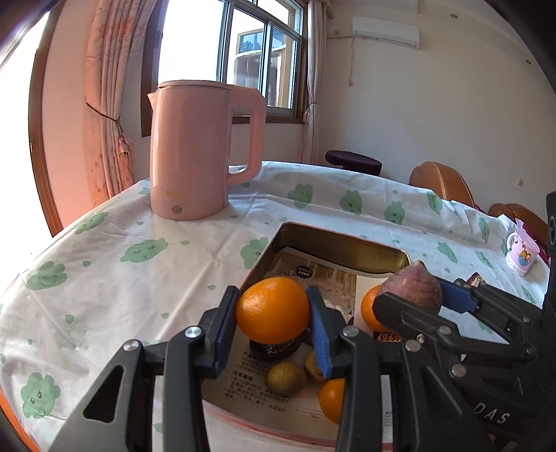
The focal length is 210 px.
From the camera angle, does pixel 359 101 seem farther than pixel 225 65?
Yes

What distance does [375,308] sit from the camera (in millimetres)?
111

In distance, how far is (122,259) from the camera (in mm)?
219

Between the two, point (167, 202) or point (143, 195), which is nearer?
point (167, 202)

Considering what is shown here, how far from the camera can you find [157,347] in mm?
71

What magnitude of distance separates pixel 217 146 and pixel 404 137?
8.072 ft

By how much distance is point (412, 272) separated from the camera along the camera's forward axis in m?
0.110

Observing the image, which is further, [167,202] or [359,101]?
[359,101]

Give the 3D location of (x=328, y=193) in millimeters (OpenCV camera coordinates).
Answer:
(106, -84, 385)

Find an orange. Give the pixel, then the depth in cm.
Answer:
[273, 309], 9.6 cm

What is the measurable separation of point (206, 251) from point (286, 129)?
1970 mm

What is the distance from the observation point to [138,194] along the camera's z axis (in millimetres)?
338

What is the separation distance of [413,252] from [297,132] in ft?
7.083

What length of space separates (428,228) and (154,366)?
0.472 meters

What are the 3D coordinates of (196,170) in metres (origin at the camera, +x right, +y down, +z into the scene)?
(-0.112, -0.100, 0.290)

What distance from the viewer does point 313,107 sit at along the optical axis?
1962mm

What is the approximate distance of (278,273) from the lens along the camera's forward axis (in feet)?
0.755

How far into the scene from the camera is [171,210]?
0.993ft
